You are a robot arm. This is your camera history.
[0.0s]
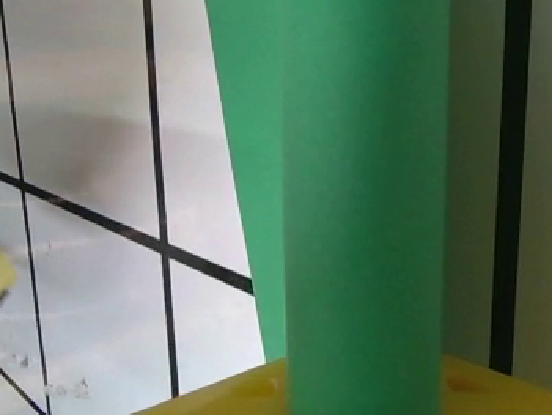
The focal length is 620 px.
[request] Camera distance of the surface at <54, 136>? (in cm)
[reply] approximately 21.2cm
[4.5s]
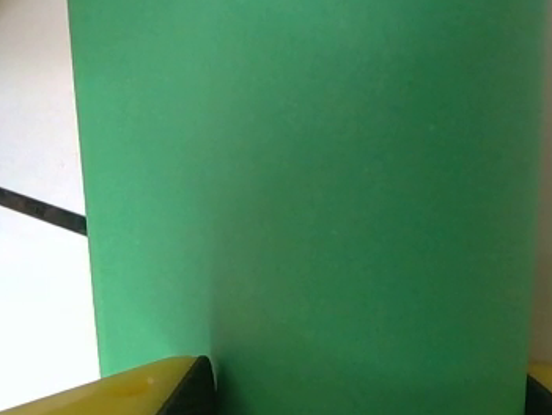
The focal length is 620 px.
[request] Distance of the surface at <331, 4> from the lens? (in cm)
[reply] approximately 6.2cm
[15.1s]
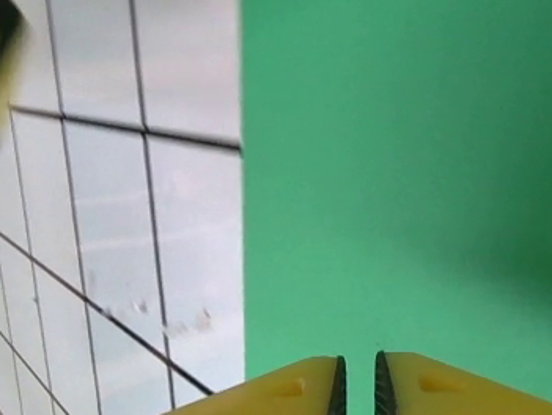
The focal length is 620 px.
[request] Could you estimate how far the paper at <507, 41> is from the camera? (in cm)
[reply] approximately 11.2cm
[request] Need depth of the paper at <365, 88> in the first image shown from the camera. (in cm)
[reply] approximately 5.0cm
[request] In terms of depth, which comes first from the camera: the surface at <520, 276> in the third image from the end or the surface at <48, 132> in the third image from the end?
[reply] the surface at <520, 276> in the third image from the end
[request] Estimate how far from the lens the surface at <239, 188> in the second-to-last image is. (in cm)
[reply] approximately 7.8cm
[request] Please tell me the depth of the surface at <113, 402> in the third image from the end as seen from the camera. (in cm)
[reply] approximately 22.0cm
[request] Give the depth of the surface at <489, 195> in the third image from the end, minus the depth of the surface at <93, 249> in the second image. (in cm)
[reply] -3.2cm
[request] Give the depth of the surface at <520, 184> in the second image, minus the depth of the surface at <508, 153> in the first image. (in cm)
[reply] -2.2cm
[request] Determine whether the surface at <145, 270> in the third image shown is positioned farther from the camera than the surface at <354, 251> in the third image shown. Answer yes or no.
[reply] yes
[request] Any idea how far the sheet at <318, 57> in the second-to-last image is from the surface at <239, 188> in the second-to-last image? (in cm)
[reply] approximately 2.1cm
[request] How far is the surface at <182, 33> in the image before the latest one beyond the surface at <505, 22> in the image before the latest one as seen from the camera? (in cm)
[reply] approximately 2.3cm
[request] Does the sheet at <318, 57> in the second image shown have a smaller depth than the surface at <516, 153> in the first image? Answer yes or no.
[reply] yes
